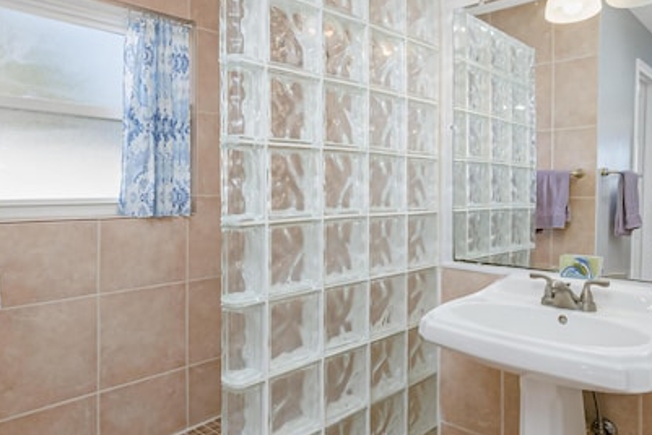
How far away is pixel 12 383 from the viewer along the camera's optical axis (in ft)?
6.32

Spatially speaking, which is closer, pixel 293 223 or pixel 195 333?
pixel 293 223

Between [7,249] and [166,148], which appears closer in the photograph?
[7,249]

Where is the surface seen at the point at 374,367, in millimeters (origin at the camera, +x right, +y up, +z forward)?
(167, -499, 1614)

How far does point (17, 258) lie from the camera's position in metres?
1.91

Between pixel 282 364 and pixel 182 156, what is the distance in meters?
1.35

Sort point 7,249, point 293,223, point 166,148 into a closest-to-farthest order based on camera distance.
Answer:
point 293,223 → point 7,249 → point 166,148

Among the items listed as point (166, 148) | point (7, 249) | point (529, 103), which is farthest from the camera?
point (166, 148)

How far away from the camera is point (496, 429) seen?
1.65m

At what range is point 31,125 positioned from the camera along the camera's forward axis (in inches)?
78.3

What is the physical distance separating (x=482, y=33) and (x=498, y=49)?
3.6 inches

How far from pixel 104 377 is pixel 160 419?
363mm

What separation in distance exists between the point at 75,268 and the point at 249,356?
1177 millimetres

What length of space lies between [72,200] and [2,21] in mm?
754

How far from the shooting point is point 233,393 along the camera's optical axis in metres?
1.22

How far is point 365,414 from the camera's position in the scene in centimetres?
156

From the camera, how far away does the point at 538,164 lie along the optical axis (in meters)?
1.56

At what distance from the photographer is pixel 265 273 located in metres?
1.25

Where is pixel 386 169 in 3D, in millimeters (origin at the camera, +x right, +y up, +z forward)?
(209, 169, 1599)

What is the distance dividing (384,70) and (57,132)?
1444 millimetres

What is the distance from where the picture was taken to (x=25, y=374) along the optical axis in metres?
1.95

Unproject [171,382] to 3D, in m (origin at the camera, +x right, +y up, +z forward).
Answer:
(-0.74, -0.79, 2.37)

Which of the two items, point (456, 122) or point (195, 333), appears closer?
point (456, 122)
